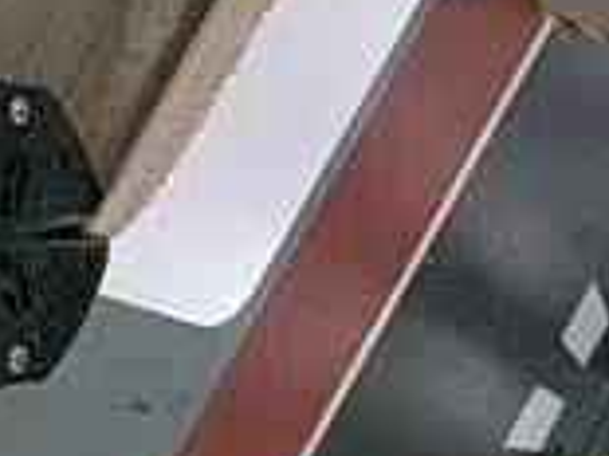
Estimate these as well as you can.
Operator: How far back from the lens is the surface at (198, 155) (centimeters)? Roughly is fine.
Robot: 51 centimeters
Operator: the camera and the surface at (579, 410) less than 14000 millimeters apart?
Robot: Yes
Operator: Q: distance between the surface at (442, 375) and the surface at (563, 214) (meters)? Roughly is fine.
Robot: 1.30 meters
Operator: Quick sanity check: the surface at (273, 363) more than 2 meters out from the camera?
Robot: Yes
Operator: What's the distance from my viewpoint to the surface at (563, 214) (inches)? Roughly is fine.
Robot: 191 inches
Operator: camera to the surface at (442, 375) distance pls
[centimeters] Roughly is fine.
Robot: 426 centimeters
